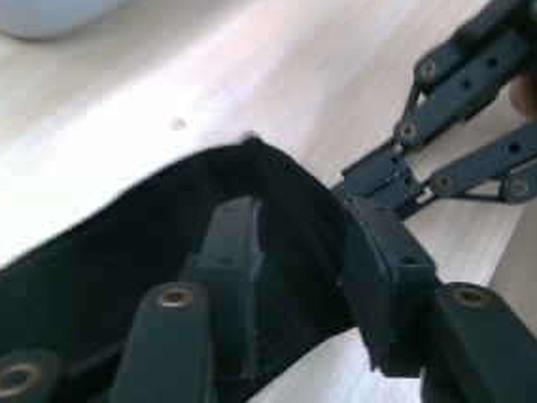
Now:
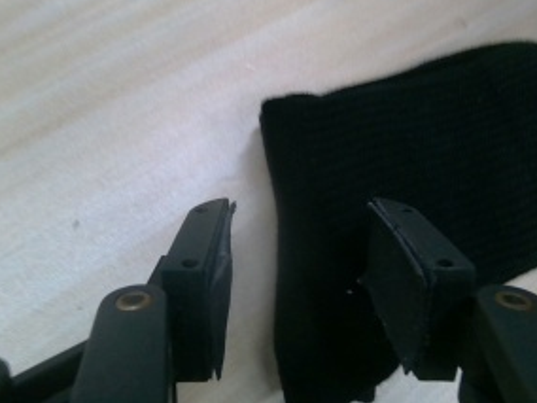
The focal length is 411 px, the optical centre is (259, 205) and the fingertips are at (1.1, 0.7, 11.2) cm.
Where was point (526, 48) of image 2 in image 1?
[225, 149]
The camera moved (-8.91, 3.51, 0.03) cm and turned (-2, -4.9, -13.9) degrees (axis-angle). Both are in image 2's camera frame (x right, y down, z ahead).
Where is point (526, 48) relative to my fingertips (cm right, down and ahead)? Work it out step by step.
Same point in image 1: (225, 149)
Lens distortion: small
With the camera's turn undone = (225, 149) rotated by (2, 4.9, 13.9) degrees = (276, 132)
Parallax in x = 276 - 526 = -250 px
Pixels from centre = 276 - 259 = 17 px
Depth = (focal length · move right - pixels from centre · move ahead) / parallax = (411 · (-8.91) - 17 · 0.03) / (-250) = (-3662.01 - 0.51) / (-250) = -3662.52 / (-250) = 14.7 cm
Right of the camera ≈ 9.7 cm
Down from the camera ≈ -5.7 cm
From the fingertips = (right, down, depth) - fingertips = (9.7, -5.7, 14.7) - (1.1, 0.7, 11.2) = (8.6, -6.4, 3.5) cm
Would the fingertips close on that exact spot? no
